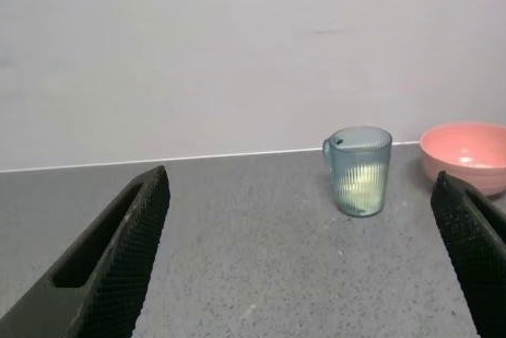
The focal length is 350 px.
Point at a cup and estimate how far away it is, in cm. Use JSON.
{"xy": [352, 151], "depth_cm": 45.1}
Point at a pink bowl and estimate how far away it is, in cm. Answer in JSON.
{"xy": [483, 152], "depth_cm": 54.0}
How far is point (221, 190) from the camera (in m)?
0.632
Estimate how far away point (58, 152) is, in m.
0.809
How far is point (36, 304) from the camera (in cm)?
7.0
